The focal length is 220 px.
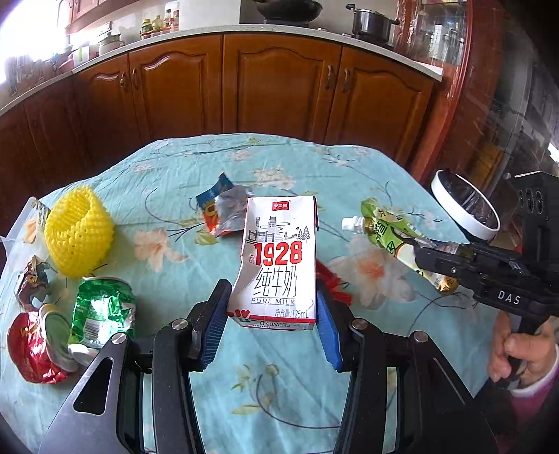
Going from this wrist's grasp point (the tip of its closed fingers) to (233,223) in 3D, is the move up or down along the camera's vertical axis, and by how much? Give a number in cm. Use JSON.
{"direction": "up", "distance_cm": 4.1}

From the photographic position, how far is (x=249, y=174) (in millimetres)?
325

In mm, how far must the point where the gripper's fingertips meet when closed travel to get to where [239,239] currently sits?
113

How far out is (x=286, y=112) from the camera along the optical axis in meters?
0.801

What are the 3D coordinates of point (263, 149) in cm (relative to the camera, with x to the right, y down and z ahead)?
(-1.1, -14.9, 38.7)

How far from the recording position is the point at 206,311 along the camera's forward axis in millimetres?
88

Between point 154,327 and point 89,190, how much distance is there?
0.571 ft

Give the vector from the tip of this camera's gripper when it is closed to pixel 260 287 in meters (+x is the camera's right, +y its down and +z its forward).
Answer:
(-0.004, -0.005, -0.021)

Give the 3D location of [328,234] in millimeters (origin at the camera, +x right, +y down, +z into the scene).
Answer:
(71, 6, 252)

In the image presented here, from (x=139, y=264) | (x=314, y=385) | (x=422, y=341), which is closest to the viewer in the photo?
(x=422, y=341)

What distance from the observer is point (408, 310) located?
182 millimetres

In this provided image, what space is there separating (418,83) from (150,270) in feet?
3.578

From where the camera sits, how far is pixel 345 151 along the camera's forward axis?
41.5 cm

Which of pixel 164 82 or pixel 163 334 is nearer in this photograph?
pixel 163 334

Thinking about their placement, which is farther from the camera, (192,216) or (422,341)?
(192,216)

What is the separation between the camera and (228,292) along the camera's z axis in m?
0.109

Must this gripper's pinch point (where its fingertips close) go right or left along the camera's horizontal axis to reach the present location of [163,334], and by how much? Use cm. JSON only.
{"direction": "left", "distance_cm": 4.0}

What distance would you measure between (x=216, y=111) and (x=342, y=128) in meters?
0.550

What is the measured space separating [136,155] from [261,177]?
40.4 centimetres

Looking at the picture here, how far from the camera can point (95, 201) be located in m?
0.184

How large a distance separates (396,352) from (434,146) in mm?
1034

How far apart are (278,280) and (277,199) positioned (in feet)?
0.180

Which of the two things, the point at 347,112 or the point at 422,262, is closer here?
the point at 422,262

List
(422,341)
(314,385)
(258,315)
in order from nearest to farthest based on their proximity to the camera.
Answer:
(422,341), (258,315), (314,385)

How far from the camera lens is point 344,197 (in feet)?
0.998

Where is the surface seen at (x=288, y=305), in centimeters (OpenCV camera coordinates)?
(0.9, 3.7, 10.2)

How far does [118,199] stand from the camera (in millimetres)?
270
